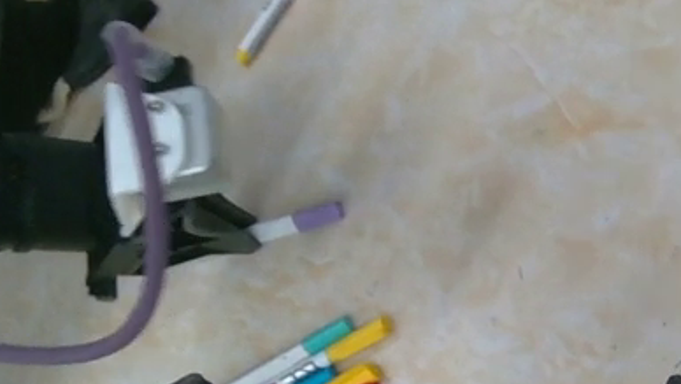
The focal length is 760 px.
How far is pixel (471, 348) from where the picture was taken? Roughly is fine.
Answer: Roughly 41 centimeters.
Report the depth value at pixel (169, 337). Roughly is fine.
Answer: Roughly 51 centimeters.
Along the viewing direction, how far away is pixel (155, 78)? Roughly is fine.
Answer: Roughly 35 centimeters.
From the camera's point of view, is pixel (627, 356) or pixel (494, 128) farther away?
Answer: Pixel (494, 128).
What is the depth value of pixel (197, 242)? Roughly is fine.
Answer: Roughly 45 centimeters.
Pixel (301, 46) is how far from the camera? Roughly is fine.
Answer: Roughly 53 centimeters.
